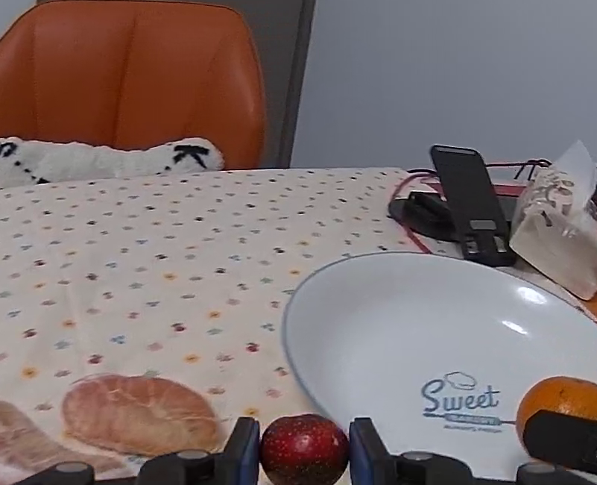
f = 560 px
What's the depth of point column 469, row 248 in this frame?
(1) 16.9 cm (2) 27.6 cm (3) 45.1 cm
(3) 45.1 cm
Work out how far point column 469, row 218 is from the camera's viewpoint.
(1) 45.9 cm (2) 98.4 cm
(1) 45.9 cm
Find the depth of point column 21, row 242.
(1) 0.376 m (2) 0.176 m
(1) 0.376 m
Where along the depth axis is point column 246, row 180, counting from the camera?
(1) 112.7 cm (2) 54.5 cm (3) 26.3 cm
(2) 54.5 cm
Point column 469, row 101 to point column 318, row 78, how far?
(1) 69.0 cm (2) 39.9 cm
(1) 69.0 cm
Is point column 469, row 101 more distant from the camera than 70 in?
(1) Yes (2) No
(2) No
